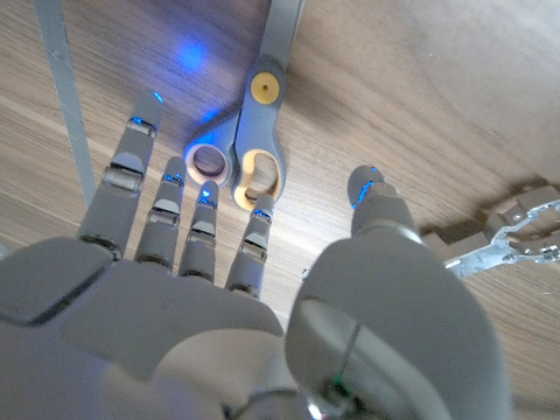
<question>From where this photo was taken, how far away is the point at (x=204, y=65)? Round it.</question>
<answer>roughly 16 cm</answer>
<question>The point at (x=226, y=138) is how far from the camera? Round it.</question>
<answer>roughly 18 cm</answer>
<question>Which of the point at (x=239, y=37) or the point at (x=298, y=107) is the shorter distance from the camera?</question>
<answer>the point at (x=239, y=37)</answer>
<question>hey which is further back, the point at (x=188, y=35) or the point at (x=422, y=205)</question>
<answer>the point at (x=422, y=205)</answer>
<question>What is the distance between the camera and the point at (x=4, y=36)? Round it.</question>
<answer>roughly 17 cm</answer>
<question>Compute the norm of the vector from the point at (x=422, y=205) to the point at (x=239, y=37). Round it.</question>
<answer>roughly 17 cm</answer>
